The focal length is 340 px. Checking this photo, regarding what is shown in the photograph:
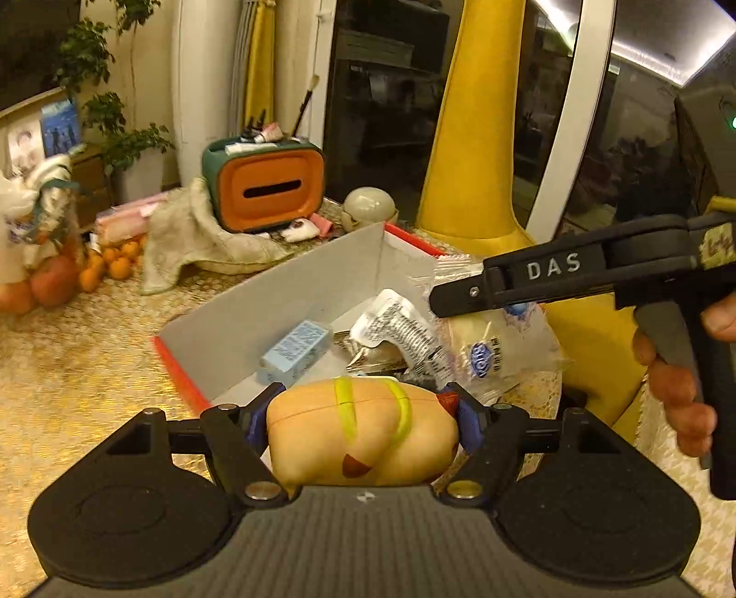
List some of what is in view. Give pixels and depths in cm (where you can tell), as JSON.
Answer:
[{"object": "small light-blue carton", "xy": [294, 352], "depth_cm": 32.8}, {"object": "gold lace-patterned tablecloth", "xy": [83, 368]}]

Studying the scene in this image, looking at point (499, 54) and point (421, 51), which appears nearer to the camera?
point (499, 54)

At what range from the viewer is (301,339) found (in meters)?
0.341

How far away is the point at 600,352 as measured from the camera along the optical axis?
0.614 meters

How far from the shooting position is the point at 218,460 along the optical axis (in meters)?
0.069

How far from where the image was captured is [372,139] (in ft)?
7.162

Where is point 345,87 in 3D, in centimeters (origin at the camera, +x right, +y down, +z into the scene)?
(-9.6, -109.3, 147.1)

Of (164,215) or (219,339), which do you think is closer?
(219,339)

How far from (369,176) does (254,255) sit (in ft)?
6.288

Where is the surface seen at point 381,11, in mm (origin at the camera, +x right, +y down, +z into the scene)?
(93, -1659, 1402)

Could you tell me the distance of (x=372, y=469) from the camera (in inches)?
3.88

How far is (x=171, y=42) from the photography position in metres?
1.103

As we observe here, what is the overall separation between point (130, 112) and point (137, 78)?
0.176m

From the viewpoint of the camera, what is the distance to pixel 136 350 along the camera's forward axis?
339 mm

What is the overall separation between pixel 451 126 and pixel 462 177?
9.4 centimetres

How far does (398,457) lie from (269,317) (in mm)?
244

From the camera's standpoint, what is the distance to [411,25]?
1.592 m

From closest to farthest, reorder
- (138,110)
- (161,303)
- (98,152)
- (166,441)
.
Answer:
(166,441)
(161,303)
(98,152)
(138,110)
